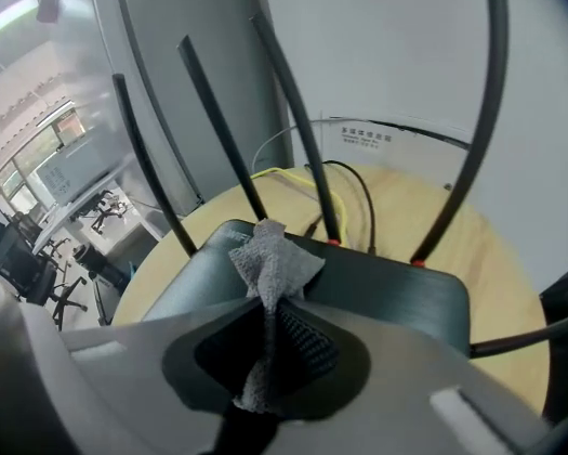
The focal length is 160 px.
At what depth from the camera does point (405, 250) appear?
0.570 feet

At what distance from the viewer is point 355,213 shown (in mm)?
225

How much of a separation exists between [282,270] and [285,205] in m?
0.160

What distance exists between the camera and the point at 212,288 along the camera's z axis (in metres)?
0.127

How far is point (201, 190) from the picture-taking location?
34.2 cm

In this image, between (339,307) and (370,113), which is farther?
(370,113)

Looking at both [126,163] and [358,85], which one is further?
[126,163]

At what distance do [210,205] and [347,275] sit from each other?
0.857 ft

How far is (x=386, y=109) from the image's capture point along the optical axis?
0.782ft

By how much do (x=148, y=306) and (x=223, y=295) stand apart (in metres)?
0.133

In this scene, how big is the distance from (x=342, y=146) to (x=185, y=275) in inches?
14.87

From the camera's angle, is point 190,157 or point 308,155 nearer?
point 308,155

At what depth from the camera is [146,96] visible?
167 millimetres

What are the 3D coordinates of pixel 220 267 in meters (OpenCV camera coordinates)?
(-0.058, 0.037, 0.141)

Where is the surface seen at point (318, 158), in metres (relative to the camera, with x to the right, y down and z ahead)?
(0.025, -0.049, 0.111)

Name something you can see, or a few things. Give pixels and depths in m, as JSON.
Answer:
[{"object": "cloth", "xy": [273, 258], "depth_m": 0.110}]

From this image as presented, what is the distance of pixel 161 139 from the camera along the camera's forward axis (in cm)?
22.1

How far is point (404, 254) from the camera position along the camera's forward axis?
17.2cm
